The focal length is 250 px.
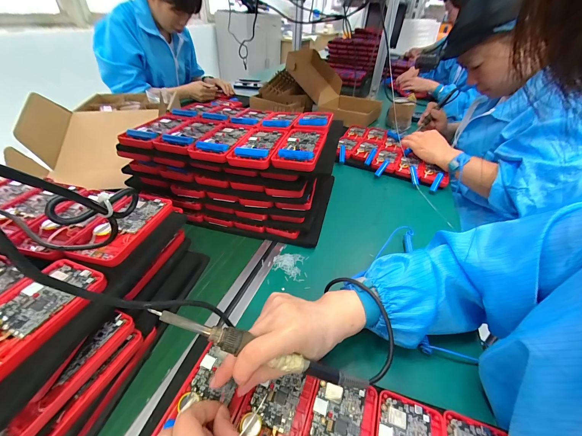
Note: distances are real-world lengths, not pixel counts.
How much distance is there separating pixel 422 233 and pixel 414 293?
0.504 meters

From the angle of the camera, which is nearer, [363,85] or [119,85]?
[119,85]

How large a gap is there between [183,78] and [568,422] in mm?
1544

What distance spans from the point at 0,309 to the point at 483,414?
49.3cm

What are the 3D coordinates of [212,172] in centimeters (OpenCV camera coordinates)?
(-12.9, -7.6, 42.0)

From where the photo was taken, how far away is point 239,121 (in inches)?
18.85

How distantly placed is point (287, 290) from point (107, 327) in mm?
221

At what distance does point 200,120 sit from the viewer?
1.603 ft

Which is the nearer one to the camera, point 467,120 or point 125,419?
point 125,419

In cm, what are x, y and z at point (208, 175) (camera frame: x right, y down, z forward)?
(-13.8, -7.1, 42.5)

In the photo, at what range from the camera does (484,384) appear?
273 millimetres

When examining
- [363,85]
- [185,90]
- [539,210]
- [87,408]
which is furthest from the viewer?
[363,85]

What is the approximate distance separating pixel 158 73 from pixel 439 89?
52.10 inches

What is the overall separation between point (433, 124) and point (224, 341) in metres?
0.849

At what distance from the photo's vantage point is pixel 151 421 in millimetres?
244

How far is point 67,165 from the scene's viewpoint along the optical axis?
621 mm

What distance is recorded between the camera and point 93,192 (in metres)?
0.368

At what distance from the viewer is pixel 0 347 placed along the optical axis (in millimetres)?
200

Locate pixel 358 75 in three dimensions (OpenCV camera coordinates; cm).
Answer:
(41.1, -86.3, 153.9)

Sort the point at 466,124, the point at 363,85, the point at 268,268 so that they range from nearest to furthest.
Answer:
the point at 268,268, the point at 466,124, the point at 363,85

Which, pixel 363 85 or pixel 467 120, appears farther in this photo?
pixel 363 85

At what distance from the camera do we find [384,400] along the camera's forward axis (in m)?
0.263

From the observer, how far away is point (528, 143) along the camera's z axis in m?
0.522
